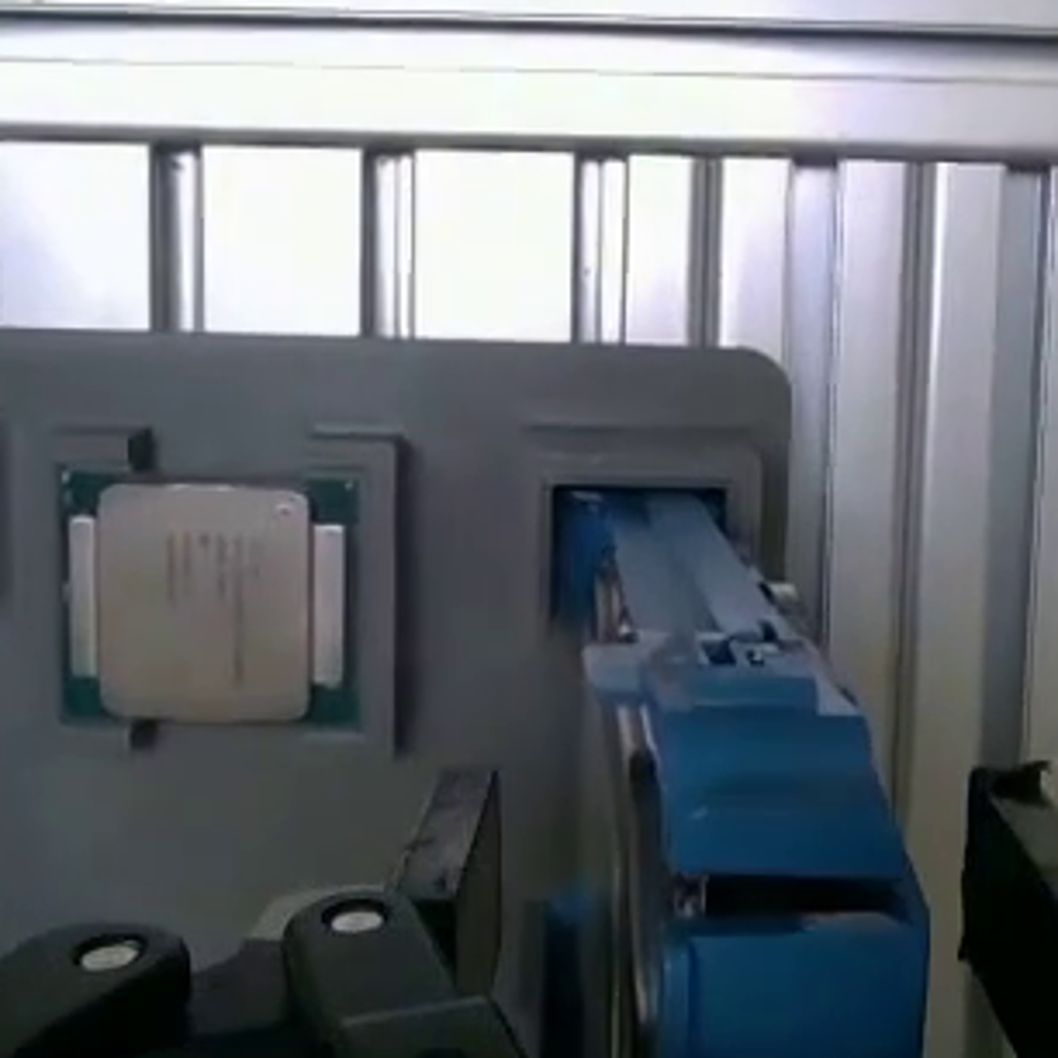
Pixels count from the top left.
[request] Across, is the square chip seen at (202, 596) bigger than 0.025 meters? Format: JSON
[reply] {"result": true}
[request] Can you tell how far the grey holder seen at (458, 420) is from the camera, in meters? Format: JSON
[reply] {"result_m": 0.251}
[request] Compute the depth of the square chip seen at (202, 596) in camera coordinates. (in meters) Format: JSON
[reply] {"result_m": 0.242}
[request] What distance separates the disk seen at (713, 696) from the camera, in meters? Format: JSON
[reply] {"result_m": 0.136}
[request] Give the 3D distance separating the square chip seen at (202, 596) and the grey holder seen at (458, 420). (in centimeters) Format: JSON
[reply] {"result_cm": 5.5}
